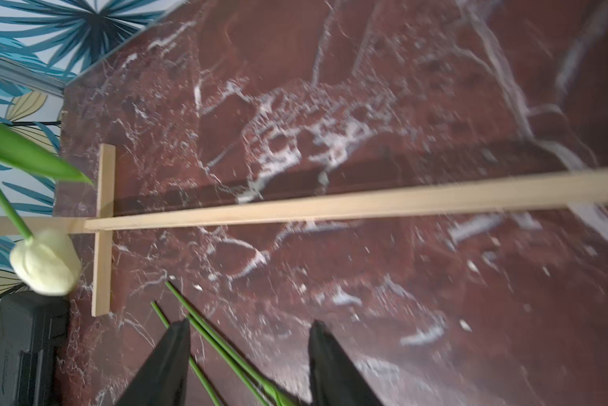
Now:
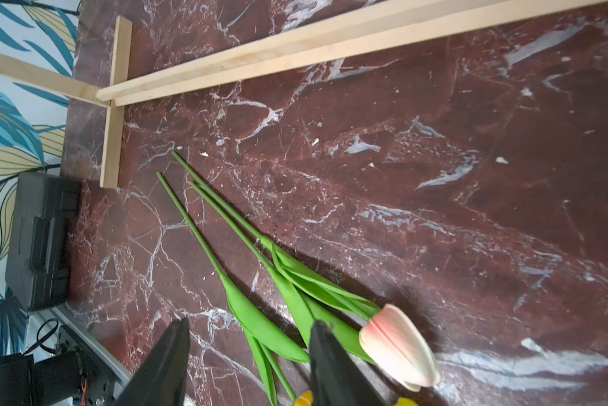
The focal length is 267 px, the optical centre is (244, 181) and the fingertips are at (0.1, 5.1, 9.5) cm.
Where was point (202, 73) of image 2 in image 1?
[190, 222]
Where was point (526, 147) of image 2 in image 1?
[482, 316]
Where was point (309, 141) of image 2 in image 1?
[296, 287]
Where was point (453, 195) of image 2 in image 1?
[431, 353]
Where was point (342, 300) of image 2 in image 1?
out of view
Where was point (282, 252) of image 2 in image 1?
[287, 403]
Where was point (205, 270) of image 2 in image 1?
out of view
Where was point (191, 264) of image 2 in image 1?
[194, 405]
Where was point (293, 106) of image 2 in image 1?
[277, 250]
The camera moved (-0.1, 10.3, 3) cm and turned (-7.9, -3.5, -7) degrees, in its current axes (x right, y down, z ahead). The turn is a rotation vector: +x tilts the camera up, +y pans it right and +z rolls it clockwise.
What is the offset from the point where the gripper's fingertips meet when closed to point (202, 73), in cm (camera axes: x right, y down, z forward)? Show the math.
Match in image 1: (190, 222)
Lens distortion: small, but non-square pixels can throw off triangulation
Depth by eye ≈ 28.7 cm
Right of the camera ≈ -4.5 cm
Down from the camera ≈ -10.8 cm
Offset = (right, down, depth) − fingertips = (-4.5, -10.8, 28.7) − (0.1, 5.1, 9.5) = (-4.6, -15.9, 19.2) cm
If I closed now, would that point be between the fingertips? no
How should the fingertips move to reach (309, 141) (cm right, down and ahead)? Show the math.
Match in image 1: (296, 287)
Lens distortion: small, but non-square pixels can throw off triangulation
Depth by eye ≈ 24.8 cm
Right of the camera ≈ 6.0 cm
Down from the camera ≈ -3.4 cm
Offset = (right, down, depth) − fingertips = (6.0, -3.4, 24.8) − (0.1, 5.1, 9.5) = (5.9, -8.5, 15.3) cm
If I closed now, would that point be between the fingertips? no
